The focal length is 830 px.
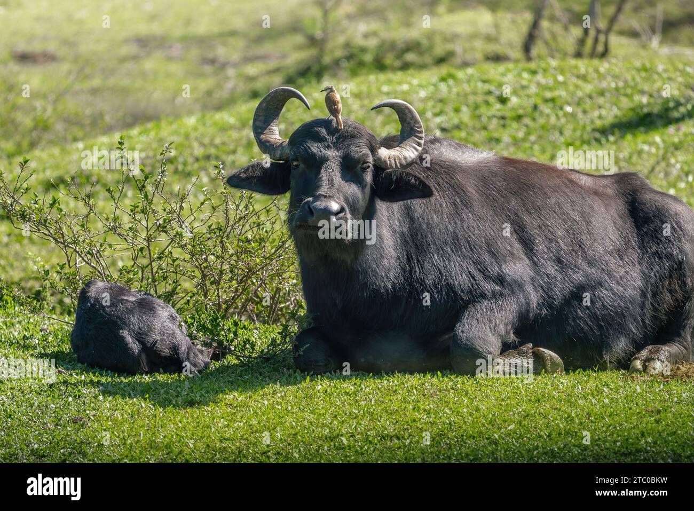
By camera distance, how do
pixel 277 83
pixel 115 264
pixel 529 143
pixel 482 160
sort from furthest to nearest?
pixel 277 83 > pixel 529 143 > pixel 115 264 > pixel 482 160

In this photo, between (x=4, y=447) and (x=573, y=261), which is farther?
(x=573, y=261)

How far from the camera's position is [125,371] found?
7500 millimetres

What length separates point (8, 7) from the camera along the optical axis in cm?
3356

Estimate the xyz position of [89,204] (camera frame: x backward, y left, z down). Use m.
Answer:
(-8.96, 2.79, -0.56)

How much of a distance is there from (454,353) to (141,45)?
2568cm

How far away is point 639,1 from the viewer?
29906mm

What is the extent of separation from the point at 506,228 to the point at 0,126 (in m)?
16.7

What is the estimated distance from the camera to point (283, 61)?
27.6 meters

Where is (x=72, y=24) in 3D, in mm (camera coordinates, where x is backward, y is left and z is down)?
(-31422, 10411, -8759)

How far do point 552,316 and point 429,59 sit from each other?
1763cm

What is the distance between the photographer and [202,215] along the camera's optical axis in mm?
9477

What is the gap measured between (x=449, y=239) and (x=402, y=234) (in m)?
0.44

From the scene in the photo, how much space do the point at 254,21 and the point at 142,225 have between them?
24.8 meters

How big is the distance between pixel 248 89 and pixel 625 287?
62.5ft

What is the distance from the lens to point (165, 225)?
882 cm

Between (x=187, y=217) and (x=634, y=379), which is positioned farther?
(x=187, y=217)

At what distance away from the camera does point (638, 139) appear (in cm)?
1611

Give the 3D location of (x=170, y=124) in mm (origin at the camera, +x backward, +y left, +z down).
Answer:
(-19406, 4138, -3068)

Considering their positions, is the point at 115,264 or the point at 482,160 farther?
the point at 115,264

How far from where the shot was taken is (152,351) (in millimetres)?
7477

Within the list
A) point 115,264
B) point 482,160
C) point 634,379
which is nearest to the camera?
point 634,379

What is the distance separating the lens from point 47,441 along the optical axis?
19.3ft
